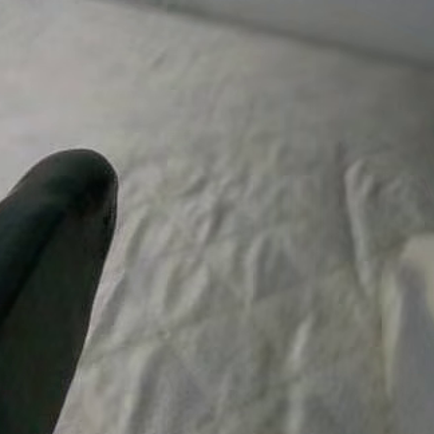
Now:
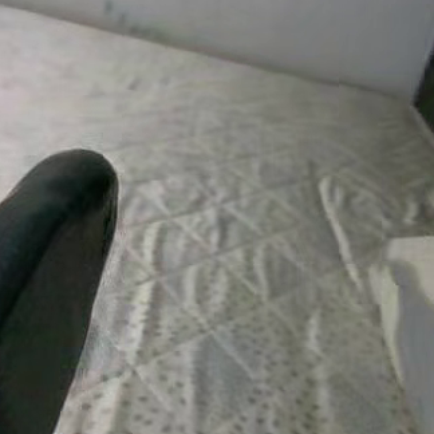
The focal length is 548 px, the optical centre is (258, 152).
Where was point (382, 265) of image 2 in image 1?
[392, 267]
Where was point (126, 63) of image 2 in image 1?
[156, 40]
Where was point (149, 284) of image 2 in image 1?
[116, 276]
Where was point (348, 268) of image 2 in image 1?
[360, 269]
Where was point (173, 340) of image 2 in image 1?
[124, 345]
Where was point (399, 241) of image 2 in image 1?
[420, 240]
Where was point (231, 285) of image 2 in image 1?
[209, 283]
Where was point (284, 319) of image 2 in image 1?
[266, 326]
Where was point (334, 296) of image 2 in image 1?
[334, 301]
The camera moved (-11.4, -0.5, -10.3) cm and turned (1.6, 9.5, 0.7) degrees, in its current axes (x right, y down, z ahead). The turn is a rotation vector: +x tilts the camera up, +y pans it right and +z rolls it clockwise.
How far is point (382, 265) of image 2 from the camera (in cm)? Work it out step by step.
In image 1: (392, 267)
Lens distortion: small
With the camera's turn undone = (392, 267) rotated by (-1.6, -9.5, -0.7) degrees = (301, 279)
Disparity in x = 301 - 382 = -81 px
Pixels from centre = 301 - 258 = 43 px
Depth = (focal length * move right - pixels from centre * move ahead) / disparity = (548 * (-11.4) - 43 * (-10.3)) / (-81) = (-6247.2 - (-442.9)) / (-81) = -5804.3 / (-81) = 71.7 cm
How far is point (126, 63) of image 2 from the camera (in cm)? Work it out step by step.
In image 1: (156, 40)
Lens distortion: small
With the camera's turn undone = (156, 40) rotated by (-1.6, -9.5, -0.7) degrees = (58, 53)
Disparity in x = 58 - 126 = -68 px
Pixels from centre = 58 - 258 = -200 px
Depth = (focal length * move right - pixels from centre * move ahead) / disparity = (548 * (-11.4) - (-200) * (-10.3)) / (-68) = (-6247.2 - 2060) / (-68) = -8307.2 / (-68) = 122.2 cm
